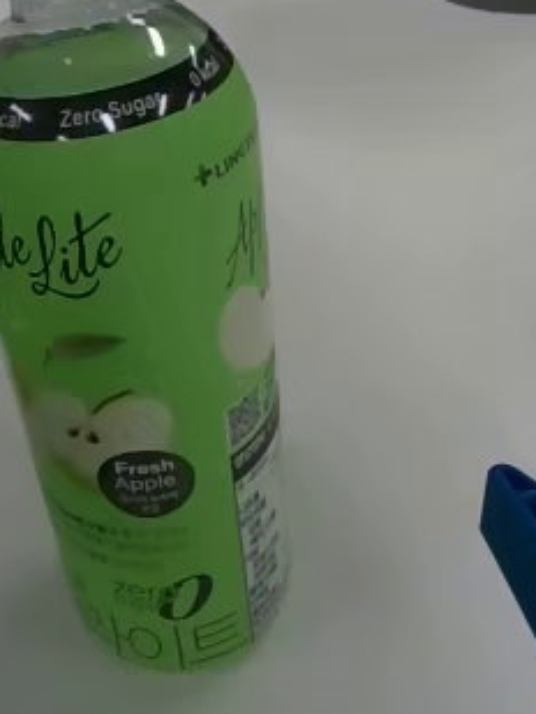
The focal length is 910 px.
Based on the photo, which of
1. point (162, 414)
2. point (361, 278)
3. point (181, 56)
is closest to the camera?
point (181, 56)

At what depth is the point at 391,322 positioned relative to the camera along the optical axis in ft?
1.202

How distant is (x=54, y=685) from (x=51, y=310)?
0.413 ft

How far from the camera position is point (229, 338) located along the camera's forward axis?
7.40 inches

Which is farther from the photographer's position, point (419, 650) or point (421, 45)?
point (421, 45)

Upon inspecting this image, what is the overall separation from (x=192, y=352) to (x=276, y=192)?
27.5cm

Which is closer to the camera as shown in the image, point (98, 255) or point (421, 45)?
point (98, 255)

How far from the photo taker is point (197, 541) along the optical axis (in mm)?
219

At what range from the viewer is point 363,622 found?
26.6 centimetres

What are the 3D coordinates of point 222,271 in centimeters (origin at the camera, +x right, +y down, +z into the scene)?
(-0.9, -1.7, 17.7)

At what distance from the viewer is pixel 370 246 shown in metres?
0.407

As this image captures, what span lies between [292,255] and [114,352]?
234mm

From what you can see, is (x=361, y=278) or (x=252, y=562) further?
(x=361, y=278)

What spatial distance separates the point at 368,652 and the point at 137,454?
101mm

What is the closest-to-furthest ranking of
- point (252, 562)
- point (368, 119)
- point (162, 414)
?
point (162, 414) < point (252, 562) < point (368, 119)

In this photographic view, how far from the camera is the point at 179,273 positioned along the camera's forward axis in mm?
169

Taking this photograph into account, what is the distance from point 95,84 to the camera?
15.1cm

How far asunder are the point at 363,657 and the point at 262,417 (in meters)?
0.084

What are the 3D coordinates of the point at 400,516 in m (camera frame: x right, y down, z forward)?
(0.040, 0.048, 0.294)

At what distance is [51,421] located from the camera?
19.7 cm

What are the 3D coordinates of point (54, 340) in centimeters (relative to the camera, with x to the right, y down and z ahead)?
(-4.2, -0.3, 17.8)

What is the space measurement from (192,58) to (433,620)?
174 millimetres

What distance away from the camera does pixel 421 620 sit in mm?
267
